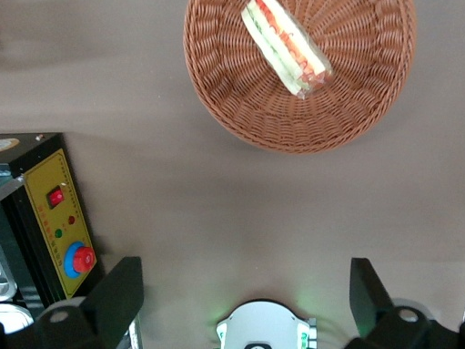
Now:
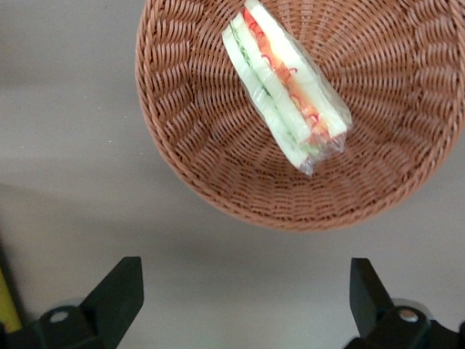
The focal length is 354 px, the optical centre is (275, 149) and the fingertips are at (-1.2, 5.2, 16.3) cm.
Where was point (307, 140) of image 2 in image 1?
[300, 77]
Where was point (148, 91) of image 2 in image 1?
[192, 54]
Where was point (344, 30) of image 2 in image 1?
[325, 8]
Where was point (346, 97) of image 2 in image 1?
[329, 56]
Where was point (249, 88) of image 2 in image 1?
[262, 48]
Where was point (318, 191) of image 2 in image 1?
[311, 126]
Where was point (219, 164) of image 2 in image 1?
[240, 108]
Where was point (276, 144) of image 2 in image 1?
[280, 92]
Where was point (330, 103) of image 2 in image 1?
[315, 54]
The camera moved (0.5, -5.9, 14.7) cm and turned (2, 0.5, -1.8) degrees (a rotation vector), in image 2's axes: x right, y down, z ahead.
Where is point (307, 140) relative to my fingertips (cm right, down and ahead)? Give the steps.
Match in image 1: (300, 77)
Lens distortion: small
Without the rotation = (300, 77) rotated by (-2, -0.5, 1.8) degrees = (299, 91)
Disparity in y = 91 - 140 = -49 px
Pixels from centre = 91 - 149 = -58 px
Depth = (focal length × move down - pixels from centre × move ahead) / disparity = (354 × (-5.9) - (-58) × 14.7) / (-49) = (-2088.6 - (-852.6)) / (-49) = -1236 / (-49) = 25.2 cm
Right of the camera = (x - centre x) × depth / focal length = (307 - 275) × 25.2 / 354 = 2.3 cm
Down from the camera = (y - centre y) × depth / focal length = (140 - 149) × 25.2 / 354 = -0.6 cm
Offset = (right, down, depth) - fingertips = (2.3, -0.6, 25.2) - (-1.2, 5.2, 16.3) = (3.5, -5.8, 8.9) cm
Would closing now pinch that exact spot? no
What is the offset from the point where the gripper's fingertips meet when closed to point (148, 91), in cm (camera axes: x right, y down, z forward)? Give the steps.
Match in image 1: (192, 54)
Lens distortion: small
Without the rotation = (192, 54) rotated by (-2, -0.5, 1.8) degrees = (192, 64)
Disparity in x = 192 - 148 = 44 px
Pixels from centre = 192 - 275 = -83 px
Depth = (focal length × move right - pixels from centre × move ahead) / disparity = (354 × 0.5 - (-83) × 14.7) / 44 = (177 - (-1220.1)) / 44 = 1397.1 / 44 = 31.8 cm
Right of the camera = (x - centre x) × depth / focal length = (148 - 275) × 31.8 / 354 = -11.4 cm
Down from the camera = (y - centre y) × depth / focal length = (91 - 149) × 31.8 / 354 = -5.2 cm
Offset = (right, down, depth) - fingertips = (-11.4, -5.2, 31.8) - (-1.2, 5.2, 16.3) = (-10.2, -10.4, 15.5) cm
Would closing now pinch that exact spot? no
